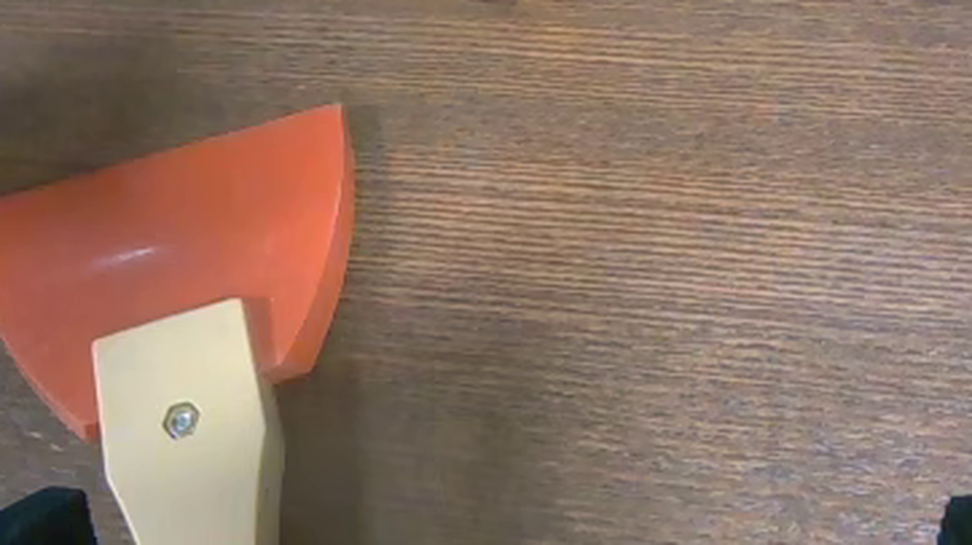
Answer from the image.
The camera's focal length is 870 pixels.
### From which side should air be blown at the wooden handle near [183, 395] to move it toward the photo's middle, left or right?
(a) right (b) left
b

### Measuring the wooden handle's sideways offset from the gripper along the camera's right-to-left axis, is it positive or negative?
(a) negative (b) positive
b

